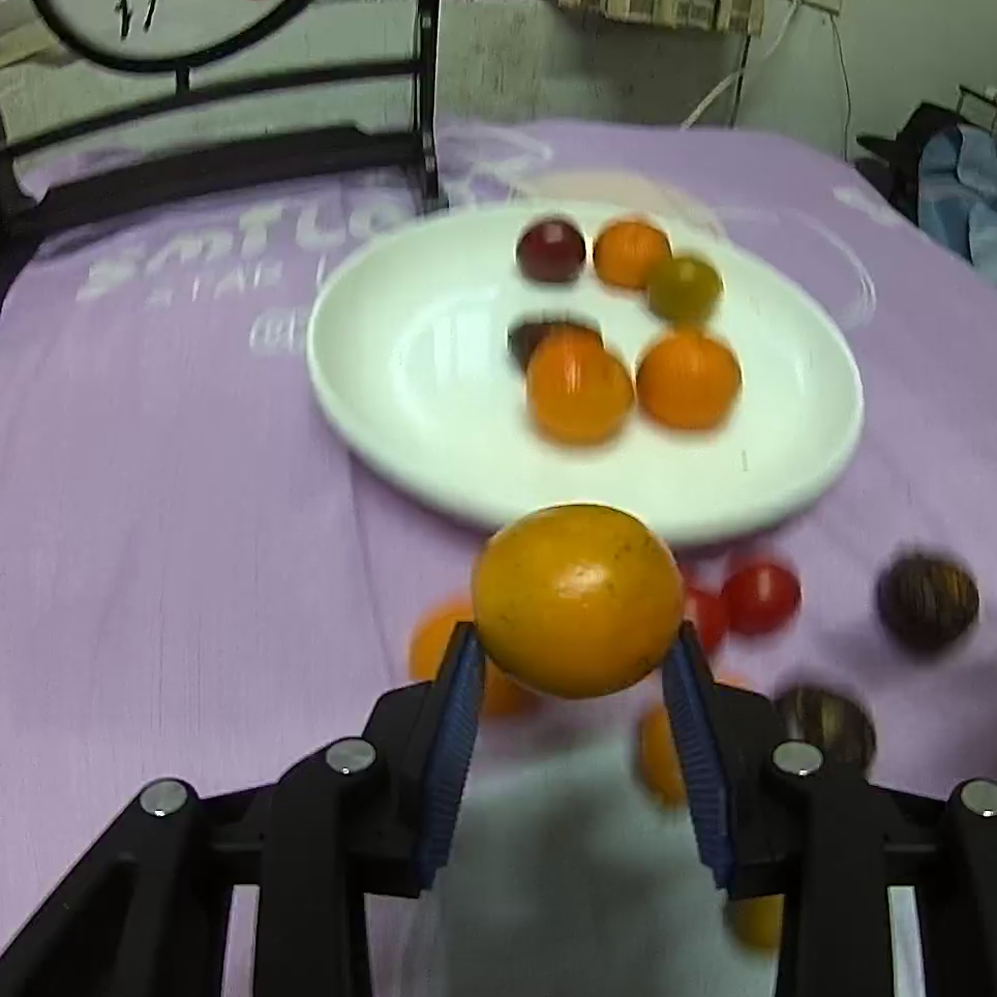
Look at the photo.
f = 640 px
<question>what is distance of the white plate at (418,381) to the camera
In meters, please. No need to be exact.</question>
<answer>In this image, the depth of the white plate at (418,381) is roughly 0.28 m.</answer>
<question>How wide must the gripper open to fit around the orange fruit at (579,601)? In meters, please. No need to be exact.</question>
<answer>The span of the orange fruit at (579,601) from edge to edge is 0.04 m.</answer>
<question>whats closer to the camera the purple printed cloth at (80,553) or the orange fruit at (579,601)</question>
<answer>The purple printed cloth at (80,553) and the orange fruit at (579,601) differ in depth, and the closer of them is the orange fruit.</answer>
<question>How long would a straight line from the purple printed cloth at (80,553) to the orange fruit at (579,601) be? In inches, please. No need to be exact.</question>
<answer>Between the purple printed cloth at (80,553) and the orange fruit at (579,601), the distance is 8 in.</answer>
